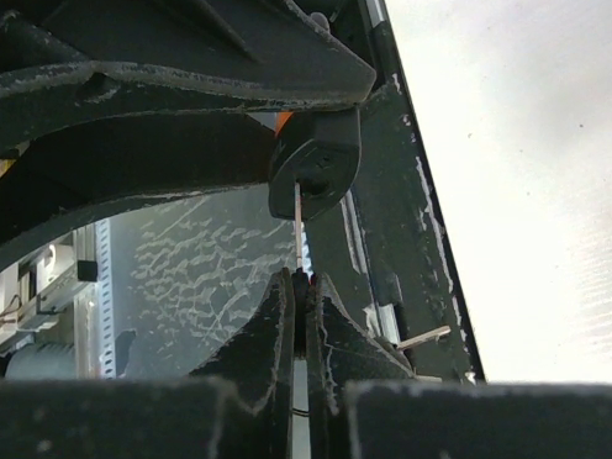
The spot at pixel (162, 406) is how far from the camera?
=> Around 1.3 inches.
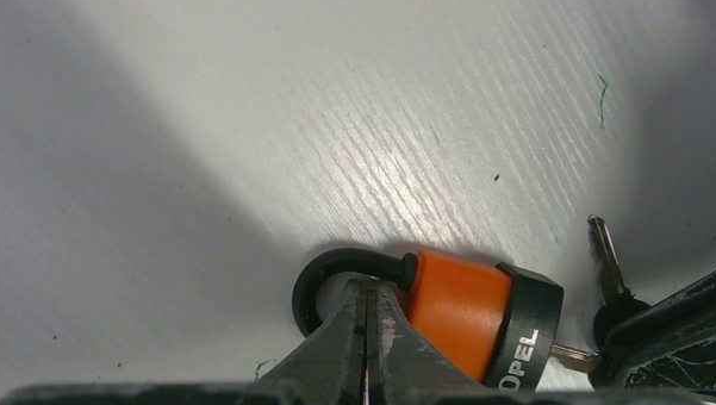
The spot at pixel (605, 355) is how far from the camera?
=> Around 6.1 inches.
